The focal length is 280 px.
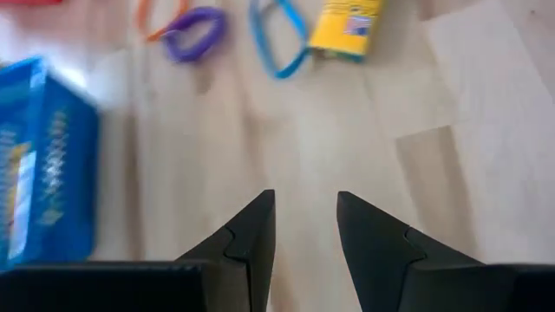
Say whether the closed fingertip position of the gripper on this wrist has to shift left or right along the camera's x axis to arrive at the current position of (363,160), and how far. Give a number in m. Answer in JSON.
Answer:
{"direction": "right", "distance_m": 0.041}

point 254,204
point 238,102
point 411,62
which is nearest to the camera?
point 254,204

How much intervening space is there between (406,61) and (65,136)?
24.0 cm

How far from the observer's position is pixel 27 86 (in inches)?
8.30

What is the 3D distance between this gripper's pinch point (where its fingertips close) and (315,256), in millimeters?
69

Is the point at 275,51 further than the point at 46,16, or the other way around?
the point at 46,16

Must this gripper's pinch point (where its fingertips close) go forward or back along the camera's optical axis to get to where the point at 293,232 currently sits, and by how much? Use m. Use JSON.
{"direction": "forward", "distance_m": 0.062}

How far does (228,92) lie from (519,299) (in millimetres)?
198

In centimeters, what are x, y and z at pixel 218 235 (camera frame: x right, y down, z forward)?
(-1.5, 1.9, 7.0)

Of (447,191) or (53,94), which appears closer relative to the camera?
(447,191)

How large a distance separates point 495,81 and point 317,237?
0.135 meters

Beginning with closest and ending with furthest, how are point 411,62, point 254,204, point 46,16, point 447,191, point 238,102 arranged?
point 254,204, point 447,191, point 411,62, point 238,102, point 46,16

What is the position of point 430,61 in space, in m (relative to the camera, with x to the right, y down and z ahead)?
(0.093, -0.059, 0.171)

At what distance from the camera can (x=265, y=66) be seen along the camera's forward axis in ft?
0.669

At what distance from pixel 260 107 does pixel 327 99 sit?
0.047m

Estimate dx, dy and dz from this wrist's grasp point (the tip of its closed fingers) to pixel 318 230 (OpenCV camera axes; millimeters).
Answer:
(13, 25, 58)

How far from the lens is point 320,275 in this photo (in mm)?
162

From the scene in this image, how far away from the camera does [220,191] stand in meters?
0.192

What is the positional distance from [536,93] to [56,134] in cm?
29.8

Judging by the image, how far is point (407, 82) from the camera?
172 mm

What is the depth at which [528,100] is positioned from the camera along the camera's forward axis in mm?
151

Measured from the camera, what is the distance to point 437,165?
0.515 ft

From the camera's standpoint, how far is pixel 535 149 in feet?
0.475

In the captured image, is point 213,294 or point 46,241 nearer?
point 213,294

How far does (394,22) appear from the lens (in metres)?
0.183

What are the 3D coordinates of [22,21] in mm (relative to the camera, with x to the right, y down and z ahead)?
(-286, -152, 309)

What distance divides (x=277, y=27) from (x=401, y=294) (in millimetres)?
197
